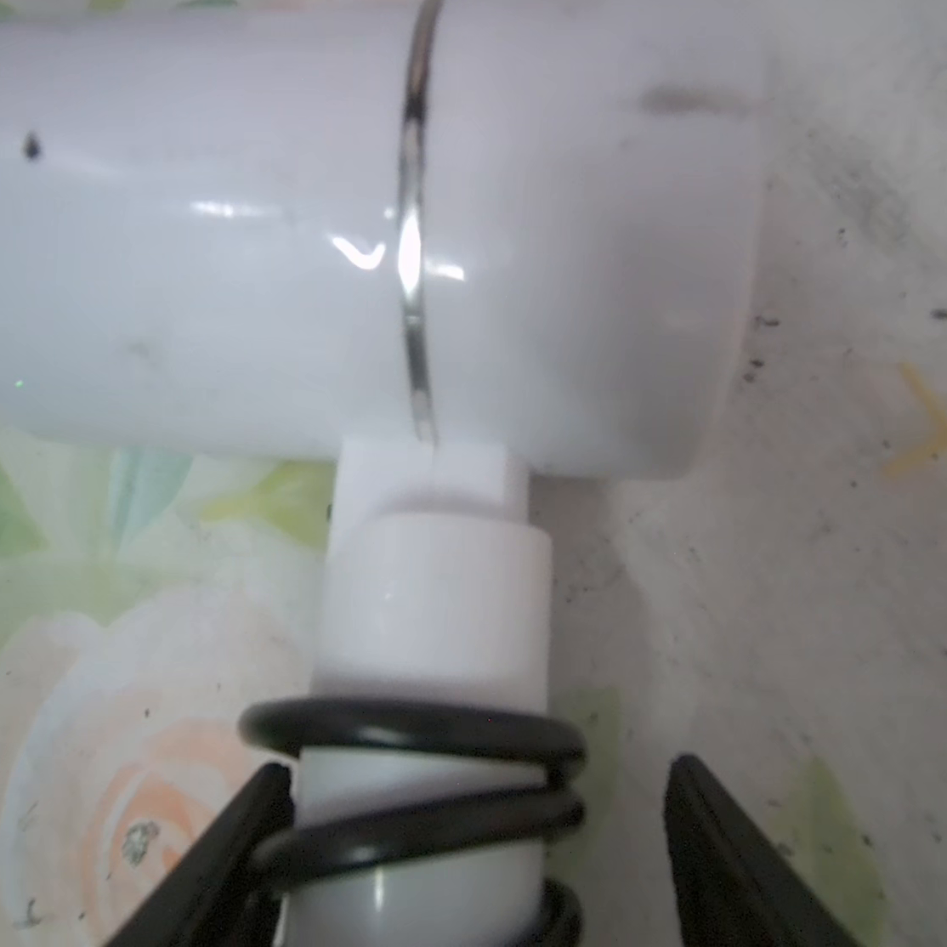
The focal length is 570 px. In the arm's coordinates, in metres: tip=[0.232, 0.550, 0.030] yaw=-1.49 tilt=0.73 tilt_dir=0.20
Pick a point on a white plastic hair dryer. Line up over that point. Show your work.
White plastic hair dryer: at (372, 236)
Where the gripper would land: (477, 786)
Gap right in the picture: about -0.008 m
Gap up in the picture: about 0.064 m
Picture right, in the arm's axes = (cos(yaw), sin(yaw)) = (cos(-1.49), sin(-1.49)) = (0.081, -0.997)
Picture up, in the arm's axes = (-sin(yaw), cos(yaw)) = (0.997, 0.081)
Move = gap right * picture right + gap up * picture up = -0.008 * (0.081, -0.997) + 0.064 * (0.997, 0.081) = (0.063, 0.013) m
Goal = tip + move = (0.232, 0.550) + (0.063, 0.013) = (0.295, 0.563) m
Distance to move = sqrt(0.063^2 + 0.013^2) = 0.064 m
Lined up before the move (within 0.02 m)? 0.064 >= 0.02, so no
